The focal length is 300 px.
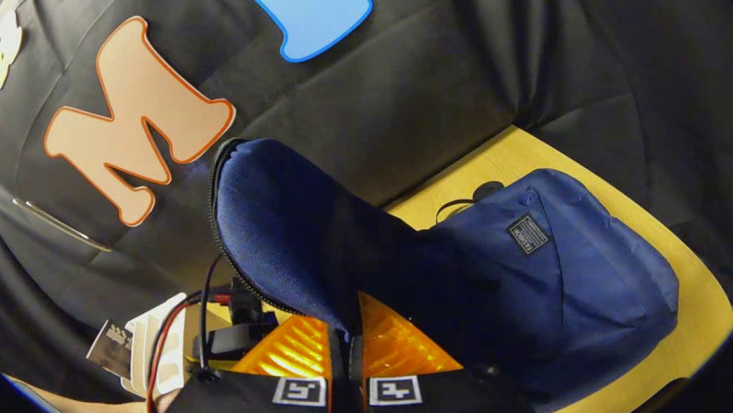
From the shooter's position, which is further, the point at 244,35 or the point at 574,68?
the point at 574,68

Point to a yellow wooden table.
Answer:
(688,329)

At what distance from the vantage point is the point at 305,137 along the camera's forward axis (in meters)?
0.49

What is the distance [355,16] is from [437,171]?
0.39 m

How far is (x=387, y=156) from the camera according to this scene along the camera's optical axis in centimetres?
54.5

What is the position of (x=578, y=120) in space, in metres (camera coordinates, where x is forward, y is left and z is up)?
(0.529, -0.504, 0.205)

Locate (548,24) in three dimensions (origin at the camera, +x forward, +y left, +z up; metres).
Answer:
(0.415, -0.403, 0.416)

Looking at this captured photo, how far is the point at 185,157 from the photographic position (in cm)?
45.2

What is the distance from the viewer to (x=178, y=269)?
2.138 feet

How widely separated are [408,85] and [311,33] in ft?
0.64

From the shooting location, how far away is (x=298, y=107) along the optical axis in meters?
0.46

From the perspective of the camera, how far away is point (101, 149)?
0.39 metres

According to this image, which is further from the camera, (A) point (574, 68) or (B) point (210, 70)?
(A) point (574, 68)

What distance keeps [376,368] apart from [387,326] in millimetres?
26

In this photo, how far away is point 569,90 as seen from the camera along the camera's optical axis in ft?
1.66

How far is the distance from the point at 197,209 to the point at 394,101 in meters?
0.46

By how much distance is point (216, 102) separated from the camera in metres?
0.42

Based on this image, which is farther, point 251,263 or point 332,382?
point 251,263
